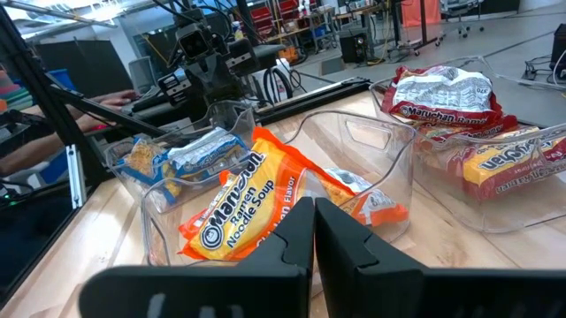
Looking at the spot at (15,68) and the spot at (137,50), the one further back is the spot at (137,50).
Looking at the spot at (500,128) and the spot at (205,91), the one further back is the spot at (205,91).
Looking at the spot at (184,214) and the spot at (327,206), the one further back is the spot at (184,214).
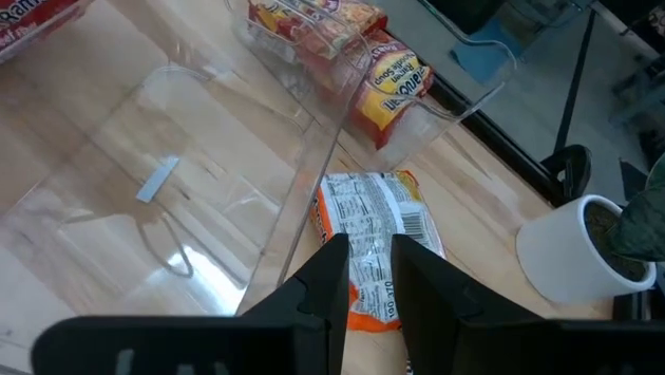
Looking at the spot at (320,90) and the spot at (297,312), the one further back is the spot at (320,90).
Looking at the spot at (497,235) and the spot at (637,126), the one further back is the spot at (637,126).
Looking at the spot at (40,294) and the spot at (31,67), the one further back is the spot at (31,67).
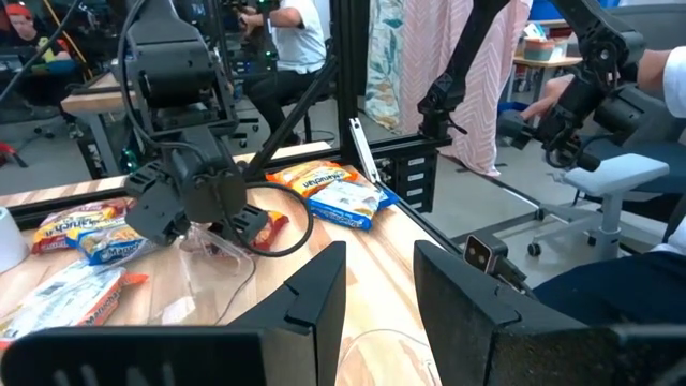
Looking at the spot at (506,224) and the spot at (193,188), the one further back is the spot at (506,224).
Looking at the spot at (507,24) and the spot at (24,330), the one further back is the spot at (507,24).
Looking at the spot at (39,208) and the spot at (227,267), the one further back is the spot at (39,208).
